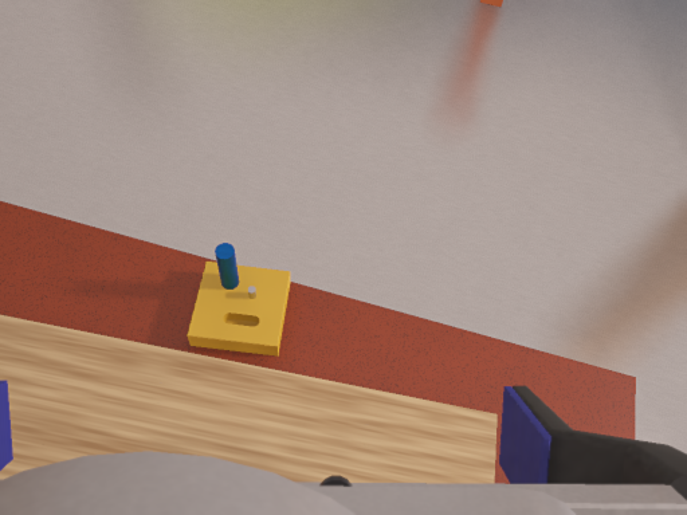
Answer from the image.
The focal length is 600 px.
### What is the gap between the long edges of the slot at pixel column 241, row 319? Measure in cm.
0.9

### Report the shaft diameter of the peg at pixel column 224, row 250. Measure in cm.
1.4

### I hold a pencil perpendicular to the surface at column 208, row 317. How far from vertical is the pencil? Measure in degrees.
0

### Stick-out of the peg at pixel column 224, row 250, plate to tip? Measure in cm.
4.6

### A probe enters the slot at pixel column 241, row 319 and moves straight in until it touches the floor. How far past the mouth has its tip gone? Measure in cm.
1.1

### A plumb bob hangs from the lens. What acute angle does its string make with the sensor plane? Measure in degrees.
58

